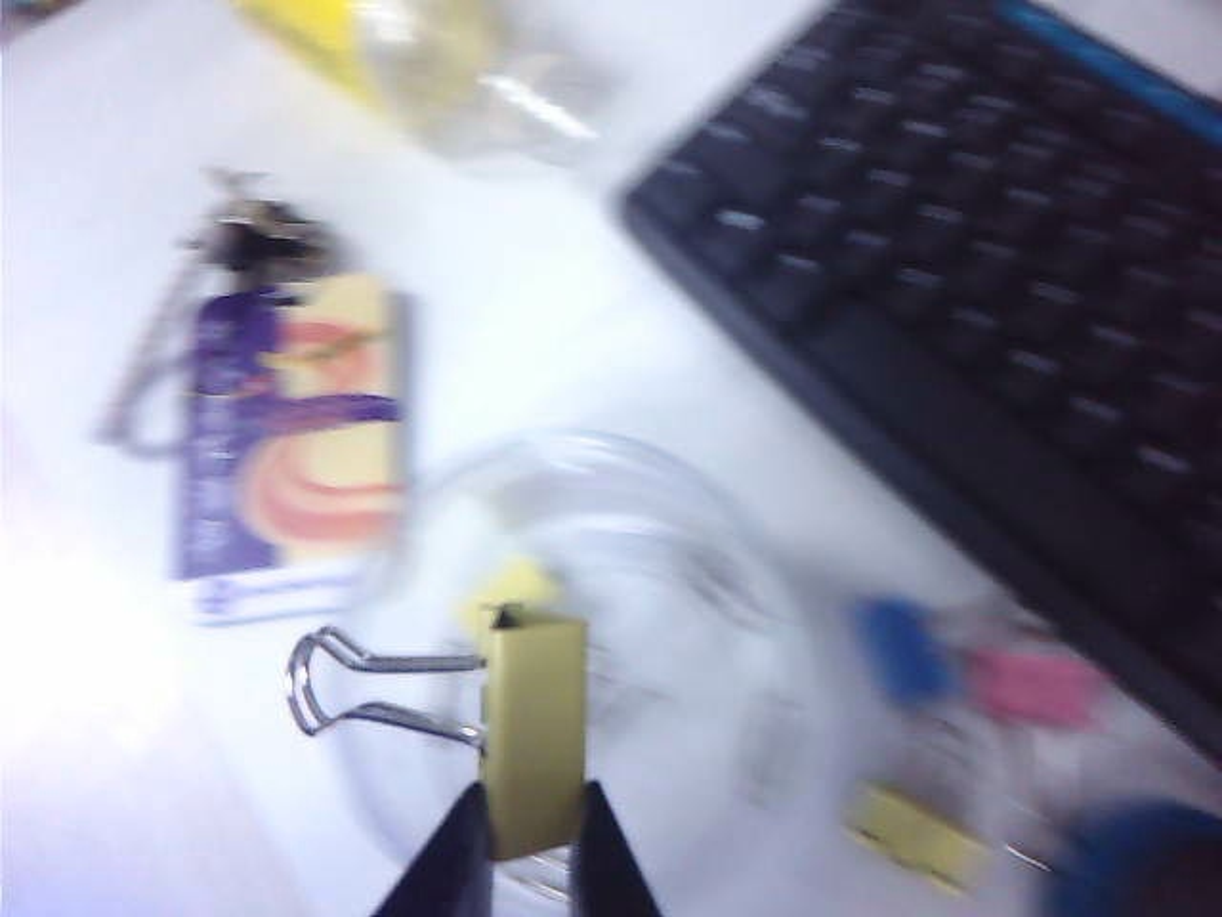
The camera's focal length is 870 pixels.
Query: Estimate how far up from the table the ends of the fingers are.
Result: around 13.8 cm
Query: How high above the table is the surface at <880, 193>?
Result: around 2.5 cm
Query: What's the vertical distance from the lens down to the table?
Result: around 23.8 cm
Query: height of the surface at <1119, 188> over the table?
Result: around 2.9 cm
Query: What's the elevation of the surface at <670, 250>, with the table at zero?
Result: around 1.6 cm
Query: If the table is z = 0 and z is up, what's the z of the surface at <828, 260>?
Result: around 2.2 cm
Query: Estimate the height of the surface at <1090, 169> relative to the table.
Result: around 2.9 cm
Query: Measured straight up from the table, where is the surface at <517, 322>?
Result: around 0.0 cm
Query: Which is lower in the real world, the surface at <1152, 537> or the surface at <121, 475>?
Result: the surface at <121, 475>
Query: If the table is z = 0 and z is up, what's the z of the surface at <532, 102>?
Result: around 3.6 cm
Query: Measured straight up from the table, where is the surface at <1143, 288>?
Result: around 2.7 cm
